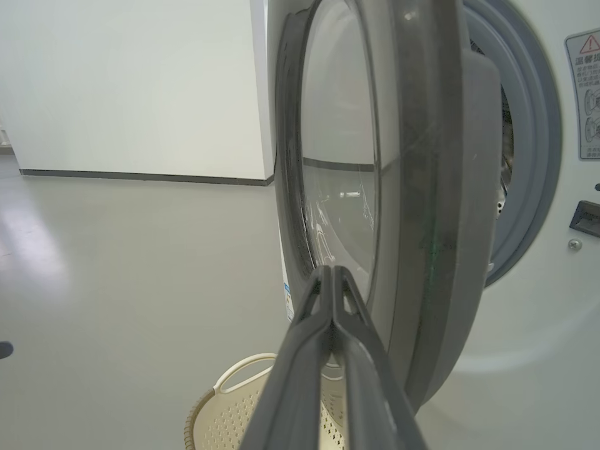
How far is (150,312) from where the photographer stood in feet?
2.559

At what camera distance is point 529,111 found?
181 millimetres

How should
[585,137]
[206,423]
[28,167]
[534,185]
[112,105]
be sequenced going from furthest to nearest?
[28,167]
[112,105]
[206,423]
[534,185]
[585,137]

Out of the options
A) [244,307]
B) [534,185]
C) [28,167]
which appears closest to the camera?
[534,185]

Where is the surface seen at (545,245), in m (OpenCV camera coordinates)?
(0.167, 0.014, 0.193)

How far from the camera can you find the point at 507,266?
224mm

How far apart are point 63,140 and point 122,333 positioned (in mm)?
1631

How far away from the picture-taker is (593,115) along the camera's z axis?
0.503ft

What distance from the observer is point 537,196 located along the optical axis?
19.1cm

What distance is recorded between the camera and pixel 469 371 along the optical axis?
0.261m

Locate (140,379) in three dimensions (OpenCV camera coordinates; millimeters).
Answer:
(-307, 299, 606)

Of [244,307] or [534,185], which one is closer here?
[534,185]

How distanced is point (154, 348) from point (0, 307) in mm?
514

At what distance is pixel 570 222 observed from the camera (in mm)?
177

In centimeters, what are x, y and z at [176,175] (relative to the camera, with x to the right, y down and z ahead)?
(-69.0, -27.6, 176.4)

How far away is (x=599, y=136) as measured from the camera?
0.503ft

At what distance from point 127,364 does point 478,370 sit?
2.159 ft

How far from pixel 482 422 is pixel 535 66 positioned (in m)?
0.290

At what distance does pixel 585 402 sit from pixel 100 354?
798mm

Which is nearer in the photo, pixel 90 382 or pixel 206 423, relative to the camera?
pixel 206 423

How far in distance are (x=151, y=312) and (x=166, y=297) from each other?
0.059m

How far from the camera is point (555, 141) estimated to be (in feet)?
0.569
